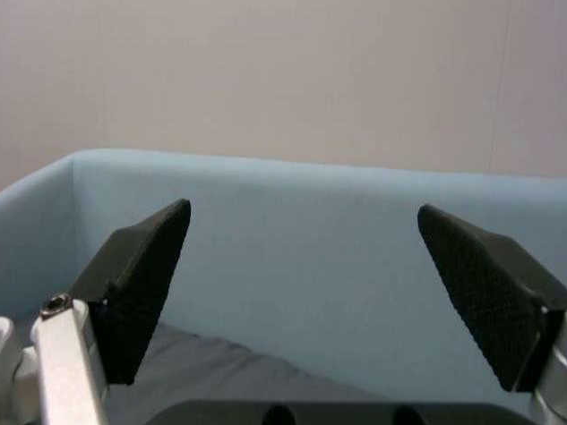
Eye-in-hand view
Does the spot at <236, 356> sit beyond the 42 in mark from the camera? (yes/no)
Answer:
No
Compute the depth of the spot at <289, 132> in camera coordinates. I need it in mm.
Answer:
Close to 769 mm.
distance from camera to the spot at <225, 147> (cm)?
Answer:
About 83.9 cm.
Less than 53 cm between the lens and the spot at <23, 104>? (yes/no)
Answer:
No
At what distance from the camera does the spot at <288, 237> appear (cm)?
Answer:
That's 71.2 cm.
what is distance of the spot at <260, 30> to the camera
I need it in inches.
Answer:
The camera is 29.6 in from the spot at <260, 30>.
